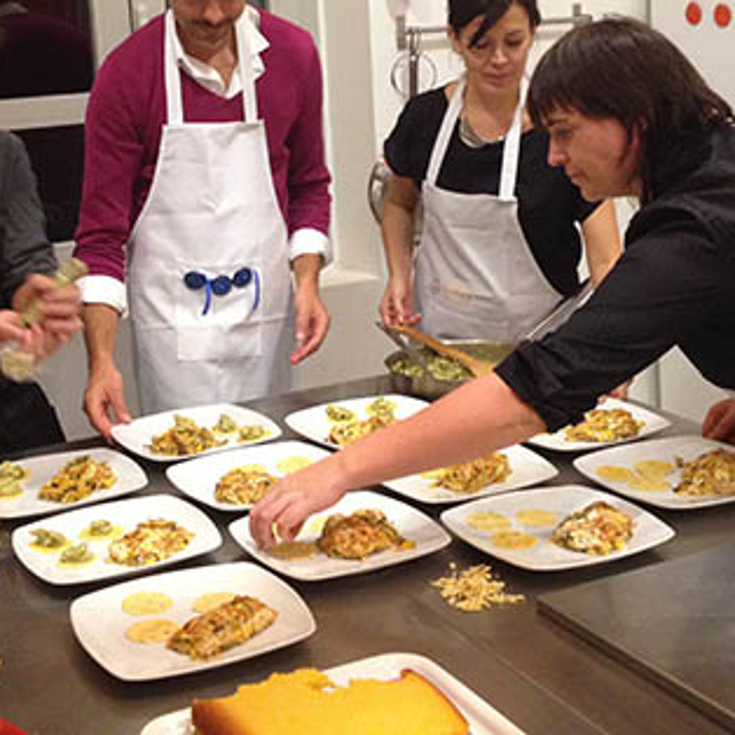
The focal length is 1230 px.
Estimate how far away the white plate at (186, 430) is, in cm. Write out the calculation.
Endpoints: (120, 447), (266, 415)
True size: about 27.6 cm
Apparent size = sqrt((266 - 120)^2 + (447 - 415)^2) = 149 px
Distance from the camera = focal length * true size / apparent size = 1230 * 27.6 / 149 = 227.8 cm
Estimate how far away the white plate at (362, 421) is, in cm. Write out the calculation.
Endpoints: (296, 434), (427, 402)
True size: about 25.2 cm
Apparent size = sqrt((427 - 296)^2 + (434 - 402)^2) = 135 px
Distance from the camera = focal length * true size / apparent size = 1230 * 25.2 / 135 = 229.6 cm
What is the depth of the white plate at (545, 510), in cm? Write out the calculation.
Endpoints: (441, 513), (673, 535)
True size: about 32.9 cm
Apparent size = sqrt((673 - 441)^2 + (535 - 513)^2) = 233 px
Distance from the camera = focal length * true size / apparent size = 1230 * 32.9 / 233 = 173.7 cm
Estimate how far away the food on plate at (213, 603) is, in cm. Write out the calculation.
Endpoints: (192, 608), (234, 594)
True size: about 5.6 cm
Apparent size = sqrt((234 - 192)^2 + (608 - 594)^2) = 44 px
Distance from the camera = focal length * true size / apparent size = 1230 * 5.6 / 44 = 156.5 cm
